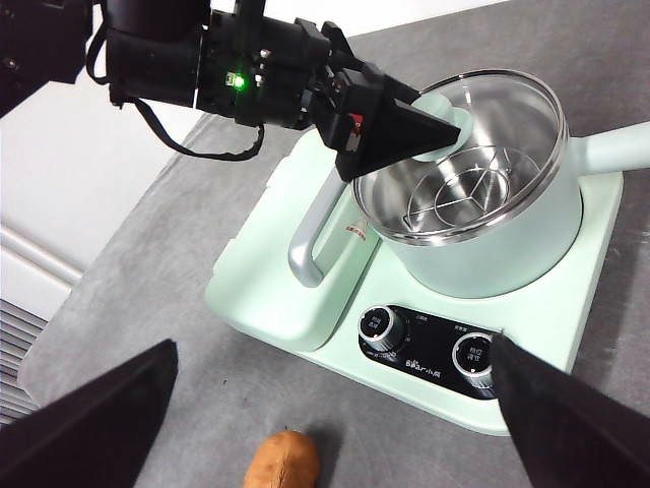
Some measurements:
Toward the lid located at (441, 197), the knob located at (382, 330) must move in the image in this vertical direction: up.
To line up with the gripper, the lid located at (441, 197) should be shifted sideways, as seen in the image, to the left.
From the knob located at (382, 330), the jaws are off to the left as seen in the photo.
